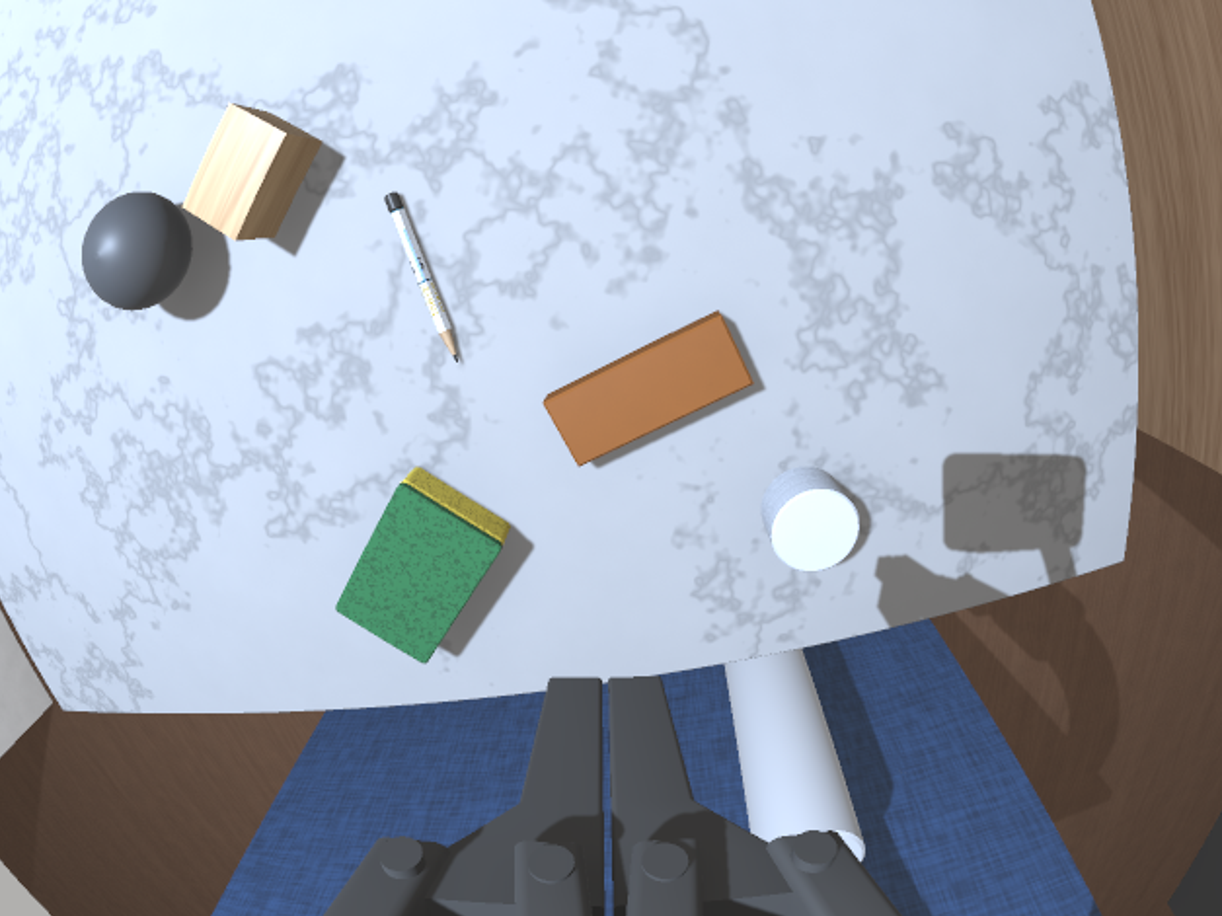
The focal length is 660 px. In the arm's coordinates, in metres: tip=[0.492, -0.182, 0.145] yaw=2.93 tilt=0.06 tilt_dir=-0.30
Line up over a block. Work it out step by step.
Block: at (648, 388)
Going straight down, the gripper lands at: (631, 366)
Gap right in the image ≈ 0.009 m
Gap up in the image ≈ -0.011 m
Image right, in the arm's axes = (cos(yaw), sin(yaw)) = (cos(2.93), sin(2.93)) = (-0.978, 0.210)
Image up, in the arm's axes = (-sin(yaw), cos(yaw)) = (-0.210, -0.978)
Move = gap right · image right + gap up · image up = 0.009 · (-0.978, 0.210) + (-0.011) · (-0.210, -0.978) = (-0.006, 0.013) m
Target = tip + move = (0.492, -0.182) + (-0.006, 0.013) = (0.486, -0.169) m
Distance to move = √((-0.006)² + 0.013²) = 0.014 m
Lined up before the move (within 0.02 m)? 0.014 < 0.02, so yes
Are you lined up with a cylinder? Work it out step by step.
Cylinder: at (809, 519)
Going straight down, the gripper lands at: (631, 366)
Gap right in the image ≈ 0.090 m
Gap up in the image ≈ -0.074 m
Image right, in the arm's axes = (cos(yaw), sin(yaw)) = (cos(2.93), sin(2.93)) = (-0.978, 0.210)
Image up, in the arm's axes = (-sin(yaw), cos(yaw)) = (-0.210, -0.978)
Move = gap right · image right + gap up · image up = 0.090 · (-0.978, 0.210) + (-0.074) · (-0.210, -0.978) = (-0.072, 0.091) m
Target = tip + move = (0.492, -0.182) + (-0.072, 0.091) = (0.420, -0.091) m
Distance to move = √((-0.072)² + 0.091²) = 0.116 m
Lined up (within 0.02 m)? 0.116 ≥ 0.02, so no
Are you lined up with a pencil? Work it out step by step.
Pencil: at (420, 269)
Going straight down, the gripper lands at: (631, 366)
Gap right in the image ≈ -0.106 m
Gap up in the image ≈ 0.049 m
Image right, in the arm's axes = (cos(yaw), sin(yaw)) = (cos(2.93), sin(2.93)) = (-0.978, 0.210)
Image up, in the arm's axes = (-sin(yaw), cos(yaw)) = (-0.210, -0.978)
Move = gap right · image right + gap up · image up = -0.106 · (-0.978, 0.210) + 0.049 · (-0.210, -0.978) = (0.093, -0.070) m
Target = tip + move = (0.492, -0.182) + (0.093, -0.070) = (0.585, -0.252) m
Distance to move = √(0.093² + (-0.070)²) = 0.116 m
Lined up (within 0.02 m)? 0.116 ≥ 0.02, so no
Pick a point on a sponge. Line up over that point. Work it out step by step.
Sponge: at (421, 564)
Going straight down, the gripper lands at: (631, 366)
Gap right in the image ≈ -0.112 m
Gap up in the image ≈ -0.104 m
Image right, in the arm's axes = (cos(yaw), sin(yaw)) = (cos(2.93), sin(2.93)) = (-0.978, 0.210)
Image up, in the arm's axes = (-sin(yaw), cos(yaw)) = (-0.210, -0.978)
Move = gap right · image right + gap up · image up = -0.112 · (-0.978, 0.210) + (-0.104) · (-0.210, -0.978) = (0.131, 0.078) m
Target = tip + move = (0.492, -0.182) + (0.131, 0.078) = (0.623, -0.104) m
Distance to move = √(0.131² + 0.078²) = 0.152 m
Lined up before the move (within 0.02 m)? 0.152 ≥ 0.02, so no
